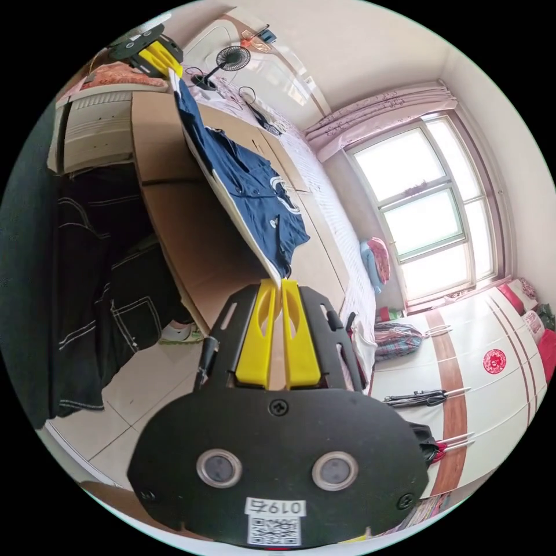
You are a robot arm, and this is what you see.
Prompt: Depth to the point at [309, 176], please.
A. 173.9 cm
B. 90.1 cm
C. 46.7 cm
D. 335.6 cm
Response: A

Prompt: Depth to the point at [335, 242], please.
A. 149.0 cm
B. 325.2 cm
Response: A

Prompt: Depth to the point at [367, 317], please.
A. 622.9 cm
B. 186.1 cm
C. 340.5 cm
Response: B

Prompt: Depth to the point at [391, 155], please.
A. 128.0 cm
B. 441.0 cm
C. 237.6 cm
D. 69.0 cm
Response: C

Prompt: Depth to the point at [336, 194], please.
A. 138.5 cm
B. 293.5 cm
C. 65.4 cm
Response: B

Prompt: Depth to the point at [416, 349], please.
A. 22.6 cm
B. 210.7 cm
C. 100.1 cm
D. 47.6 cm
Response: B

